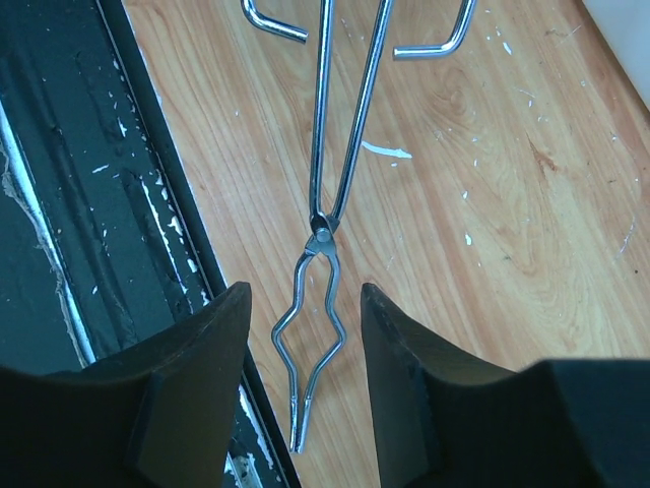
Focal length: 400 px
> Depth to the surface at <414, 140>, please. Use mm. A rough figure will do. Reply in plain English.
The range from the camera to the surface at <414, 140> is 232mm.
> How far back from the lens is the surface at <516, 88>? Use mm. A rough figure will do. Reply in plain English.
The surface at <516, 88> is at a depth of 243mm.
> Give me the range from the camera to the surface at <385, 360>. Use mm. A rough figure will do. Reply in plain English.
The surface at <385, 360> is at a depth of 94mm.
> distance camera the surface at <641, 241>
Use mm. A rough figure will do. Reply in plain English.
The image puts the surface at <641, 241> at a depth of 241mm.
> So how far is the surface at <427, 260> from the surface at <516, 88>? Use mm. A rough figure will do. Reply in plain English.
The distance of the surface at <427, 260> from the surface at <516, 88> is about 123mm.
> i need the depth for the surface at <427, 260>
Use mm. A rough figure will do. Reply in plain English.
The surface at <427, 260> appears at a camera distance of 224mm.
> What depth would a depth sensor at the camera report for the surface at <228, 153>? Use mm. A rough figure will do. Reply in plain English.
The distance from the camera to the surface at <228, 153> is 219mm.
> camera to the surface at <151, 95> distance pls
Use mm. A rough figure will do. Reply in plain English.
Looking through the camera, the surface at <151, 95> is about 219mm away.
